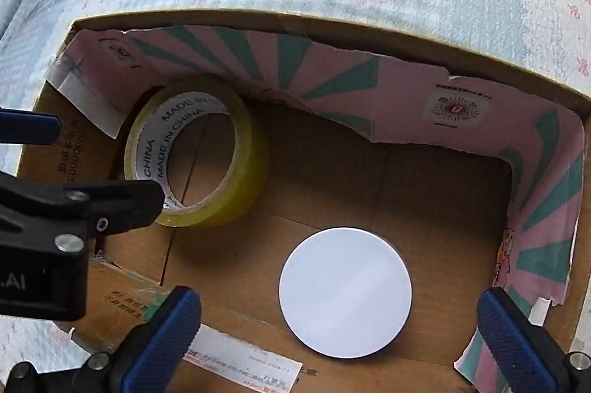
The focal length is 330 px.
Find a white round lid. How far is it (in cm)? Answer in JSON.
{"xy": [346, 291], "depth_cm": 15.8}
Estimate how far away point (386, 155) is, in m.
0.203
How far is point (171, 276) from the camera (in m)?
0.214
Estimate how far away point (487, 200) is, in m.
0.191
